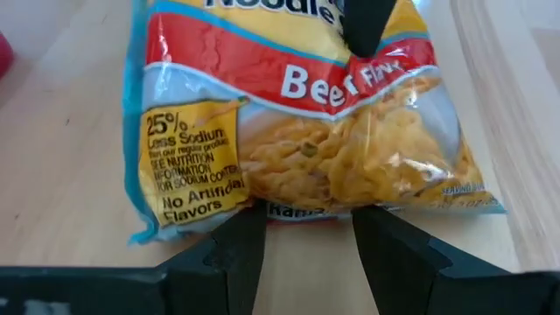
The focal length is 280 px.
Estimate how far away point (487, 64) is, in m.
0.166
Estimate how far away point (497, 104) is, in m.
0.151
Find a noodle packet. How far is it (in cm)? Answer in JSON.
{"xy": [304, 126], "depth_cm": 8.7}
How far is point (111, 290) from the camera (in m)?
0.036
